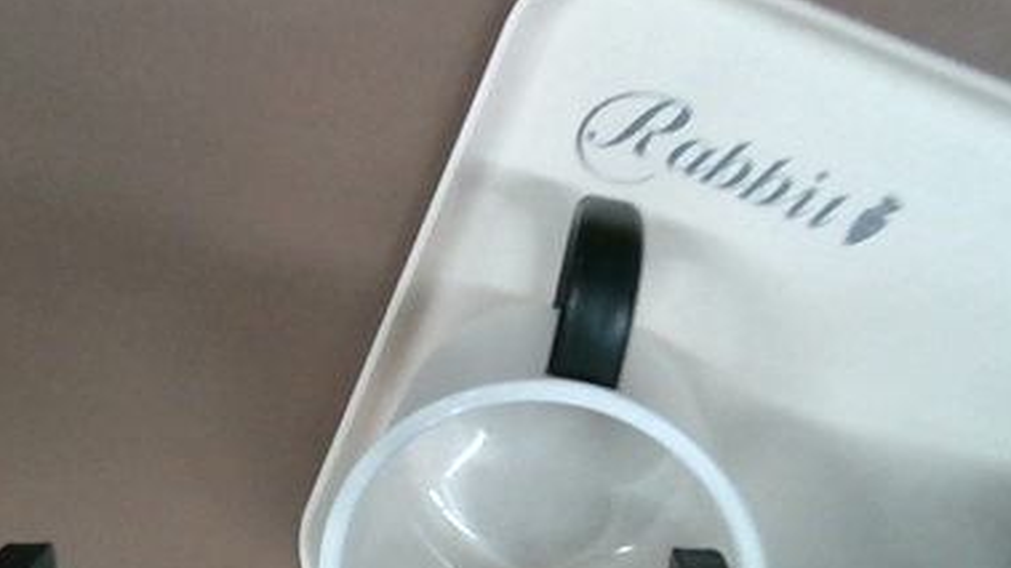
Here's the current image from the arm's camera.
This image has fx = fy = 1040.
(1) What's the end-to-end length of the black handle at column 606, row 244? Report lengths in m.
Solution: 0.041 metres
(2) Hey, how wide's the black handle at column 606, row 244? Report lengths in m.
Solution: 0.017 metres
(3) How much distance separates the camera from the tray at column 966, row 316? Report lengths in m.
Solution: 0.277 metres
